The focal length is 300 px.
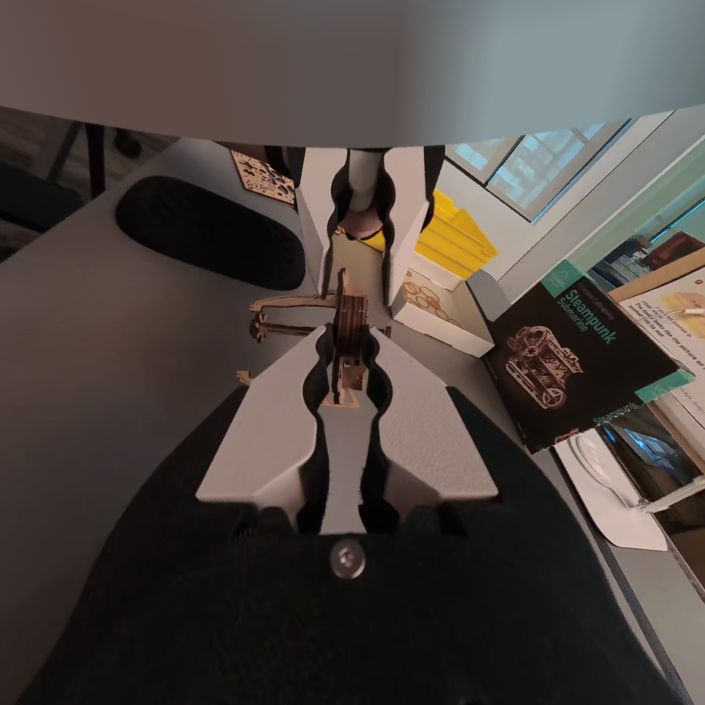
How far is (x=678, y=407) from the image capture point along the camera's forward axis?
0.994ft

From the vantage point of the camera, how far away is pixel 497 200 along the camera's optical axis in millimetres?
2850

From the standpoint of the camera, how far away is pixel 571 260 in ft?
9.875

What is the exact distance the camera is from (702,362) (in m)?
0.322

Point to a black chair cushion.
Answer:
[209, 232]

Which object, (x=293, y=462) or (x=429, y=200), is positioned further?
(x=429, y=200)

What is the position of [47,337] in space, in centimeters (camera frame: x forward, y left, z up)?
(18.4, 19.0, 0.9)

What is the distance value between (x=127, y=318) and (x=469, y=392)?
0.375 m

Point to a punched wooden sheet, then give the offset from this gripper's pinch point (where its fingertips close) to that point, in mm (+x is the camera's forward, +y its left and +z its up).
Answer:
(267,179), offset (331, 138, 270)

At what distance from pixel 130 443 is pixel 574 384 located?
0.423 m

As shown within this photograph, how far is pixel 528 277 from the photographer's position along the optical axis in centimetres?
315.6

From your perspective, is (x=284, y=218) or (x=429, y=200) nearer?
(x=429, y=200)

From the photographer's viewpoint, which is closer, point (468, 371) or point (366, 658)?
point (366, 658)

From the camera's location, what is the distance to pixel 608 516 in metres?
0.370

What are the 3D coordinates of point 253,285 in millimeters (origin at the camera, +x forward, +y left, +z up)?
(312, 104, 71)

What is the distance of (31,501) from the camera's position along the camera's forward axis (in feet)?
0.455

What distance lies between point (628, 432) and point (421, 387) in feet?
11.016

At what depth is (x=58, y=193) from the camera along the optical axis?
39.9 cm

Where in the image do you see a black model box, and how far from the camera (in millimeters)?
[580, 355], 346 millimeters

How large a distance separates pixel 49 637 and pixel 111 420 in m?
0.095
